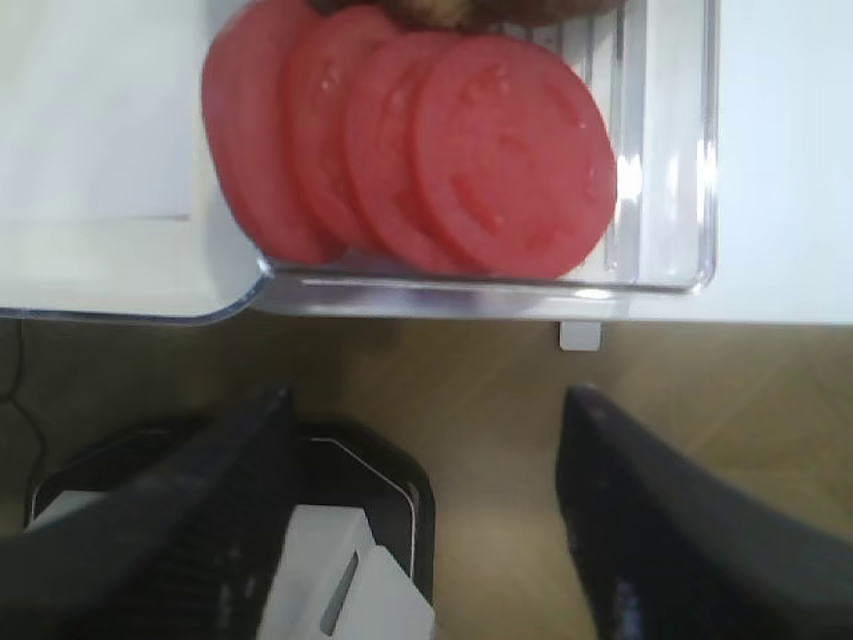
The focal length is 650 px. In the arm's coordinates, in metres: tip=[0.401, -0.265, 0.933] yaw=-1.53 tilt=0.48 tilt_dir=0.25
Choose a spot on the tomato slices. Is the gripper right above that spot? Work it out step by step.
Tomato slices: pixel (421, 148)
Spot straight below the gripper: (484, 370)
Offset right in the picture ~ -0.008 m
Offset up in the picture ~ 0.074 m
Picture right, in the arm's axes = (cos(yaw), sin(yaw)) = (cos(-1.53), sin(-1.53)) = (0.041, -0.999)
Picture up, in the arm's axes = (-sin(yaw), cos(yaw)) = (0.999, 0.041)
Move = offset right * picture right + offset up * picture up = -0.008 * (0.041, -0.999) + 0.074 * (0.999, 0.041) = (0.074, 0.011) m
Goal = tip + move = (0.401, -0.265) + (0.074, 0.011) = (0.475, -0.254) m
Distance to move = sqrt(0.074**2 + 0.011**2) = 0.075 m
Lined up (within 0.02 m)? 0.075 >= 0.02, so no
